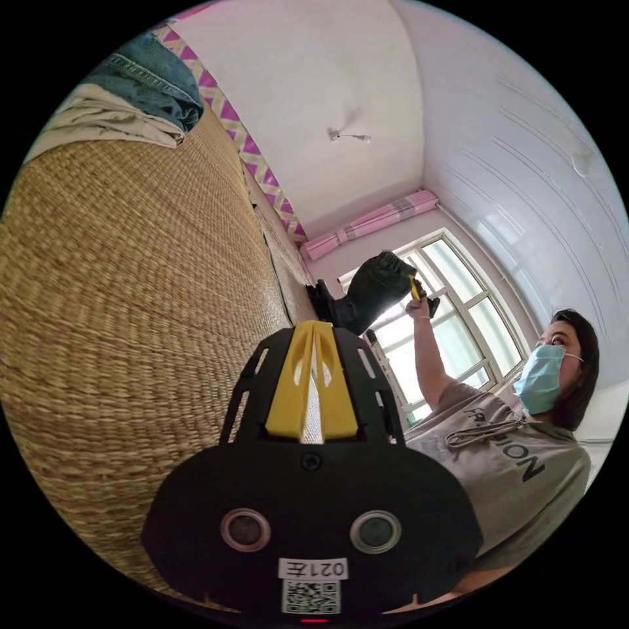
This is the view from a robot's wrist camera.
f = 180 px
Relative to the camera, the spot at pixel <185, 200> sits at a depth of 20 cm.
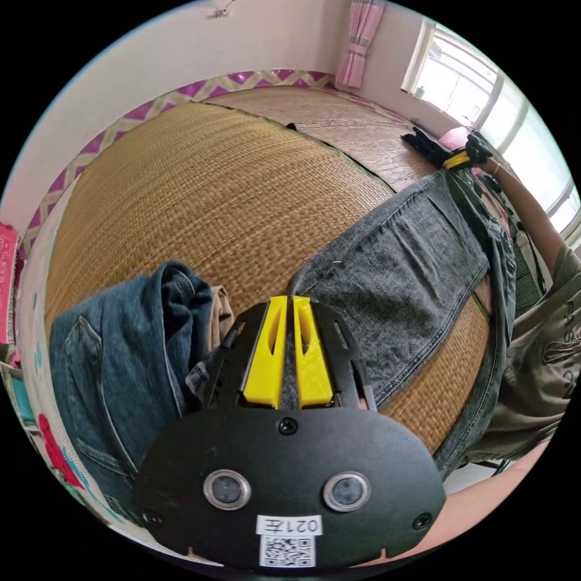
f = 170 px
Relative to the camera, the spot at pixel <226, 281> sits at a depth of 23 cm.
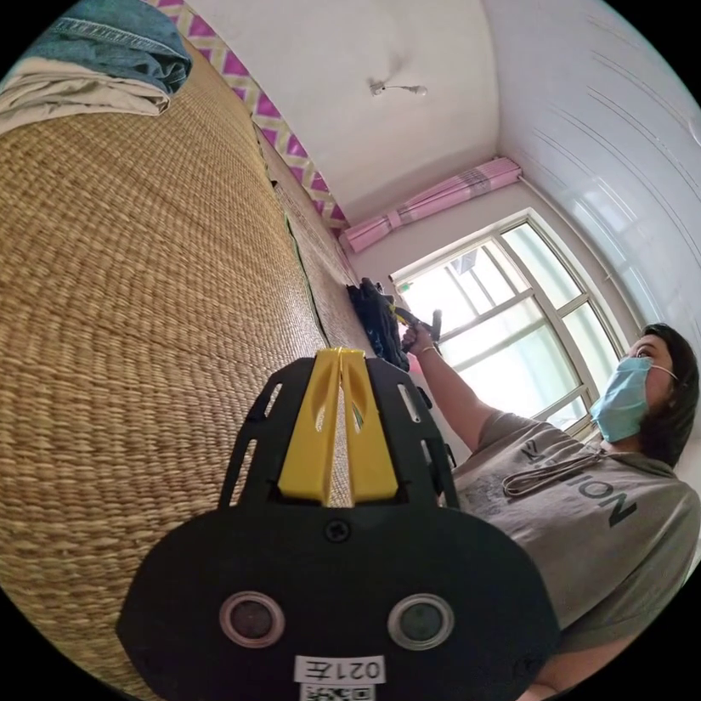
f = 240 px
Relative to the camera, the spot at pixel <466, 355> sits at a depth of 231 cm.
